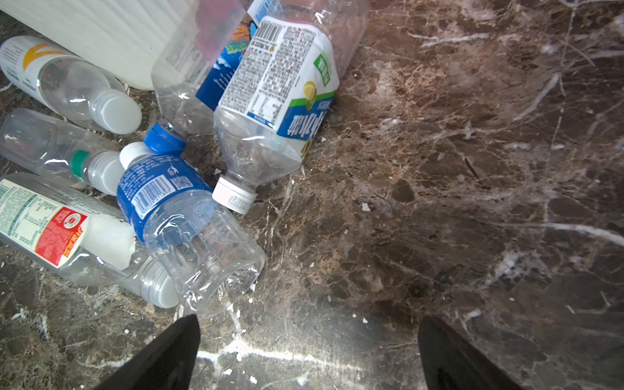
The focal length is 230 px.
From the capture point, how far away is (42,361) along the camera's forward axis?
24.0 cm

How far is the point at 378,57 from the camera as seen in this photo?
0.207 meters

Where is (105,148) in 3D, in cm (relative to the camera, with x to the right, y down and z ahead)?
(-23.2, -4.9, 25.0)

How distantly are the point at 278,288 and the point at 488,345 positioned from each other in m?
0.148

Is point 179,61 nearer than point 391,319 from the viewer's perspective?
No

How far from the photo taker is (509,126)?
168mm

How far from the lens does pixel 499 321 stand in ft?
0.481

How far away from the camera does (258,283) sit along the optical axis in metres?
0.194

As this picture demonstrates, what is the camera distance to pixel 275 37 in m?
0.159

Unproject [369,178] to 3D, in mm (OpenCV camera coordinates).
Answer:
(47, -12, 187)

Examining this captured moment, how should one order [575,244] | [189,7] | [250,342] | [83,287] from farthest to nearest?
[83,287] → [189,7] → [250,342] → [575,244]

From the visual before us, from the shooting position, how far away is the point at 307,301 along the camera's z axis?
180 millimetres

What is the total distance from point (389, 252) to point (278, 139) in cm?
11.2

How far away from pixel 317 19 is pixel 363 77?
0.067m

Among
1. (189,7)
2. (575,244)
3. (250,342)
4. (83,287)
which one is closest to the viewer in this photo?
(575,244)

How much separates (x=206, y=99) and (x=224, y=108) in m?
0.045

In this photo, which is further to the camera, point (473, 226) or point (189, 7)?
point (189, 7)

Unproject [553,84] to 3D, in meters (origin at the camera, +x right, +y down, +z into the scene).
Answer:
(0.171, -0.073, 0.166)

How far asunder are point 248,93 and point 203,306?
0.135 m

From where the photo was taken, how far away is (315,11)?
0.515 feet

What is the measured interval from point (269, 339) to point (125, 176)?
0.543 ft

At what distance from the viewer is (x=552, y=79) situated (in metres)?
0.167
